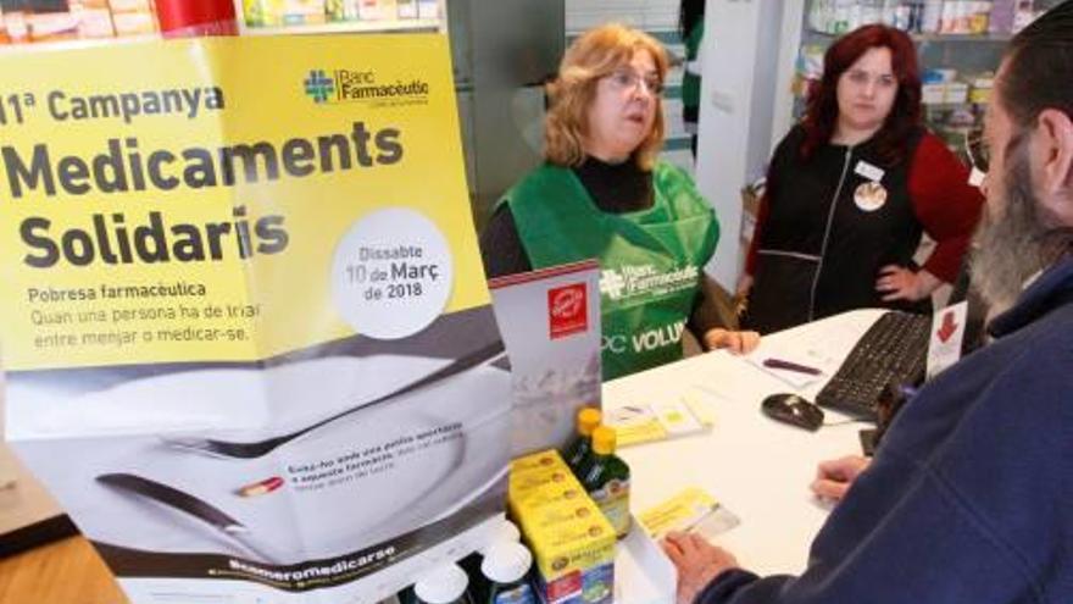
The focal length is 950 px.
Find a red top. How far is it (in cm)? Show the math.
Location: (930, 208)
Endpoints: (750, 244), (982, 195)
Size in the image = √((982 - 750)² + (244 - 195)²) = 237 px
Physical size ≈ 61.3 cm
Depth = focal length × physical size / size in the image = 950 × 61.3 / 237 = 245.7 cm
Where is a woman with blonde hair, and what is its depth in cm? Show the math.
Location: (616, 205)
Endpoints: (577, 39), (652, 366)
Size in the image = √((652 - 577)² + (366 - 39)²) = 335 px
Physical size ≈ 73.9 cm
Depth = focal length × physical size / size in the image = 950 × 73.9 / 335 = 209.6 cm
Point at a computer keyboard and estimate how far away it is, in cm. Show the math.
Location: (879, 364)
Endpoints: (830, 408), (928, 316)
Size in the image = √((928 - 830)² + (408 - 316)²) = 134 px
Physical size ≈ 27.9 cm
Depth = focal length × physical size / size in the image = 950 × 27.9 / 134 = 197.8 cm
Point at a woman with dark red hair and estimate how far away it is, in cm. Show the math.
Location: (857, 194)
Endpoints: (821, 316), (906, 35)
Size in the image = √((906 - 821)² + (316 - 35)²) = 294 px
Physical size ≈ 78.5 cm
Depth = focal length × physical size / size in the image = 950 × 78.5 / 294 = 253.7 cm
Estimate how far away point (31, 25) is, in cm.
232.8
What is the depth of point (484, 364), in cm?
113.7
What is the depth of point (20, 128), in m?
1.002
